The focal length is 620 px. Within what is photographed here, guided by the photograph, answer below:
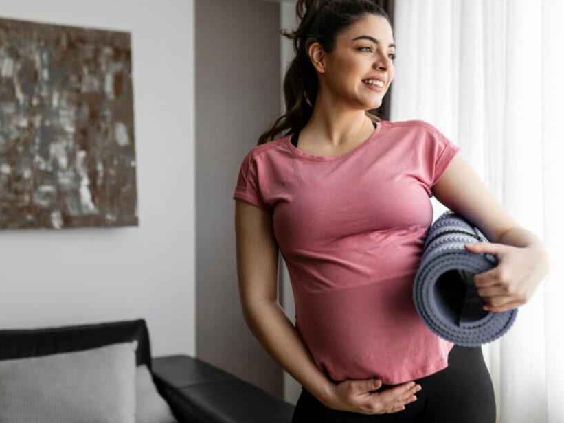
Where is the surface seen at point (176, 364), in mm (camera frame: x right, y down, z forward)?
(-474, 692, 2816)

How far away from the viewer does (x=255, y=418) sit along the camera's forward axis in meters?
2.14

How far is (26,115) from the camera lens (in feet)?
9.02

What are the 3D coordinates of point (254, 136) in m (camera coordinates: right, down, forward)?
(-0.15, -0.41, 3.34)

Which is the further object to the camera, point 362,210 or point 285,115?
point 285,115

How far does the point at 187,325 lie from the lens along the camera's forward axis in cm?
318

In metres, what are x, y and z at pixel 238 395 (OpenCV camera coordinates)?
(-0.17, 0.71, 2.39)

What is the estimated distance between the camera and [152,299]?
309cm

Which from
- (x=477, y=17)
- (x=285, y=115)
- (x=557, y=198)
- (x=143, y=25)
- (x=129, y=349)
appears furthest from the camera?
(x=143, y=25)

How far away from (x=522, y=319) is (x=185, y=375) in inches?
56.3

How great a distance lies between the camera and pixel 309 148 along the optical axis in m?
1.15

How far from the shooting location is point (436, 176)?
1080mm

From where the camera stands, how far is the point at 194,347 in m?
3.21

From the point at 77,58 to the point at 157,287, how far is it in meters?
1.15

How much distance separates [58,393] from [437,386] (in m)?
1.68

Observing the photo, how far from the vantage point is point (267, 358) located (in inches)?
134

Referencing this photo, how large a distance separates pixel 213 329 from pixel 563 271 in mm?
1996

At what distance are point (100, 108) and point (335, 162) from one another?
6.81 feet

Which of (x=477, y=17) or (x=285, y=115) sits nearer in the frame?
(x=285, y=115)

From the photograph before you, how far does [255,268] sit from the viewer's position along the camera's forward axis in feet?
3.82

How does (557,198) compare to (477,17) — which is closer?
(557,198)

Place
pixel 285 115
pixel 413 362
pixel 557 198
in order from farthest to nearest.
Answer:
pixel 557 198 > pixel 285 115 > pixel 413 362

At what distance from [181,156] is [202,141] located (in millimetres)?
138
